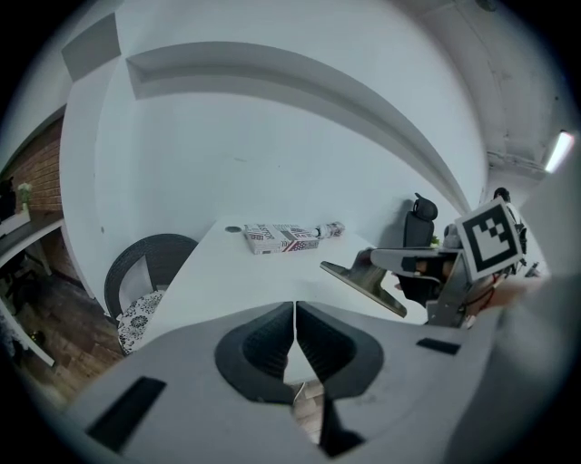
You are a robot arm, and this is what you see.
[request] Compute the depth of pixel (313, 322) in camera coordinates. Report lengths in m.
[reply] The camera sees pixel (313, 322) at a depth of 0.082 m.
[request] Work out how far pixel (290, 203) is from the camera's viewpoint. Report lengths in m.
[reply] The distance between the lens and pixel (290, 203) is 0.658 m.
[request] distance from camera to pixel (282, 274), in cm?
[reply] Pixel (282, 274) appears at a camera distance of 34.5 cm.
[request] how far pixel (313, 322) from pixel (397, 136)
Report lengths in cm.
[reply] Going straight from pixel (313, 322) to pixel (397, 136) covers 112.3 cm.
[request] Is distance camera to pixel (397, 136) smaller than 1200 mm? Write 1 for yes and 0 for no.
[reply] 1
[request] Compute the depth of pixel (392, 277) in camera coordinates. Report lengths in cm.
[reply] Seen from the camera, pixel (392, 277) lies at a depth of 41.0 cm.
